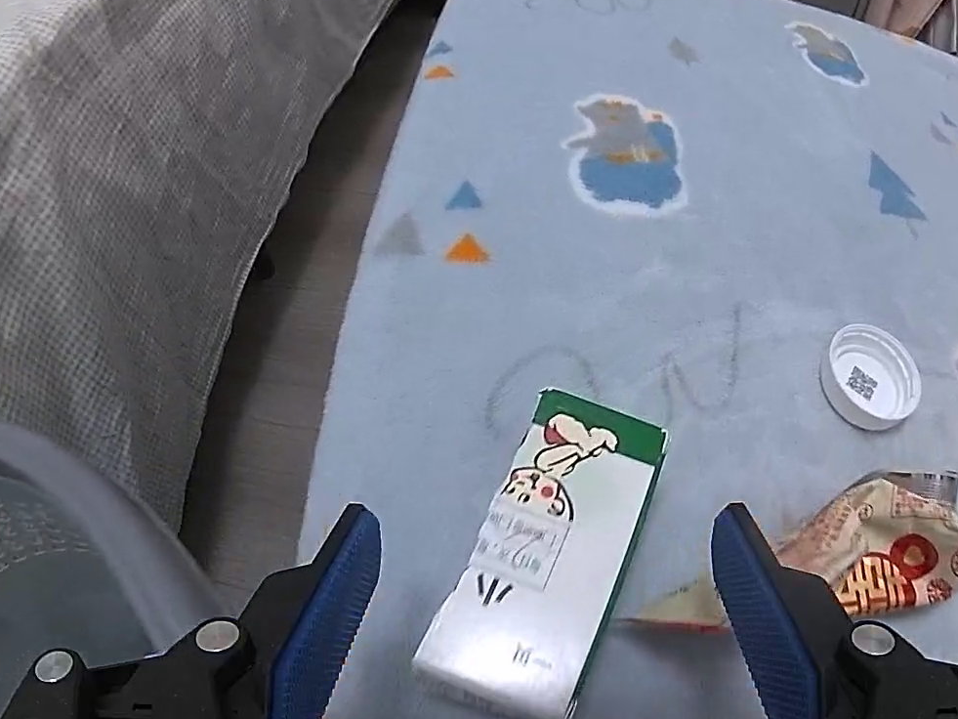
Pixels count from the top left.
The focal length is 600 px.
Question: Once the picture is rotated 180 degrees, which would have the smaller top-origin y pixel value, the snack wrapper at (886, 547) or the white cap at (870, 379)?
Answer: the snack wrapper

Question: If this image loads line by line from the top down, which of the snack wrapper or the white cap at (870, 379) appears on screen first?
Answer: the white cap

